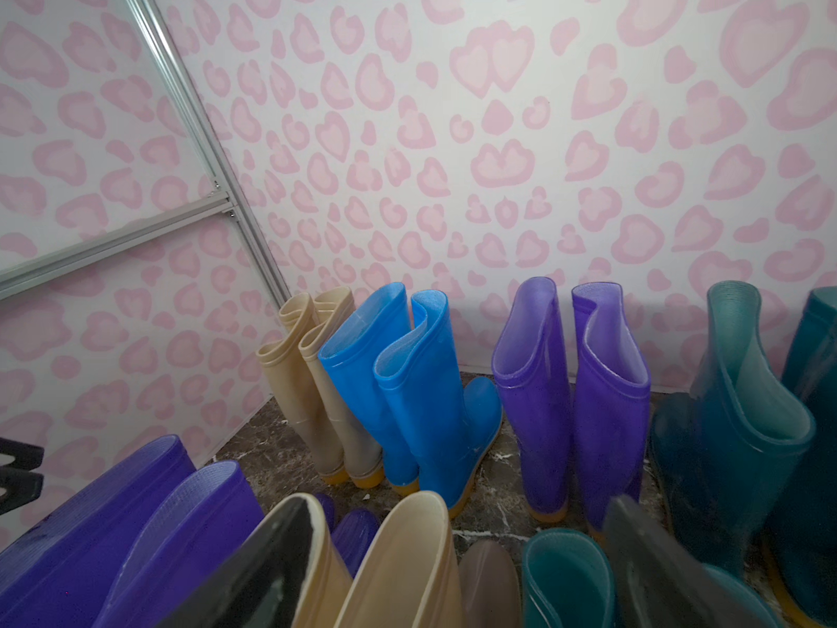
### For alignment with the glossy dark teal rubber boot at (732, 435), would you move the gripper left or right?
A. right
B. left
A.

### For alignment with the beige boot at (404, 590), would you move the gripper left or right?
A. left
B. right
A.

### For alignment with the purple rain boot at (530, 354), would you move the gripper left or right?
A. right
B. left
A.

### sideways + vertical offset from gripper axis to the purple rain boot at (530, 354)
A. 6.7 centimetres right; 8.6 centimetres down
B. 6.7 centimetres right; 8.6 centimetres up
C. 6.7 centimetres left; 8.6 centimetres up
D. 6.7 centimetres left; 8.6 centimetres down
A.

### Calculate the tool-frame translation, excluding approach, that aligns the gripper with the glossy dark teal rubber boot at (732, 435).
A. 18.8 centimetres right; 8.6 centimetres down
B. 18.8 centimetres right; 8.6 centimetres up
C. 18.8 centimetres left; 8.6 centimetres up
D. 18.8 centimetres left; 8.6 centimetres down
A.

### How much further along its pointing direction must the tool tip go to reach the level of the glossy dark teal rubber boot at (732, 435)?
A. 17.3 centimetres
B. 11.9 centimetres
B.

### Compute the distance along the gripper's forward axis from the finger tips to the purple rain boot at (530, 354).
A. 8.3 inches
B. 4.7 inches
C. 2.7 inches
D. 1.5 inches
A.

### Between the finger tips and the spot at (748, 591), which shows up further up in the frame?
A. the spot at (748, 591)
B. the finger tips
B.

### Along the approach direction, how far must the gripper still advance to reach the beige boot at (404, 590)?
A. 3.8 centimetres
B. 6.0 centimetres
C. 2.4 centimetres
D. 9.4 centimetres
B.

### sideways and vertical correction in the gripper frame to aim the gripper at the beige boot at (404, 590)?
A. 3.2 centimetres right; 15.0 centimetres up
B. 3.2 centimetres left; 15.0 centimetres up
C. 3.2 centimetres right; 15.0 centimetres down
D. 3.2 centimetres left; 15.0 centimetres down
D.

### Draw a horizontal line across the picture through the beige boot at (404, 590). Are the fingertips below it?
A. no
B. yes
A.

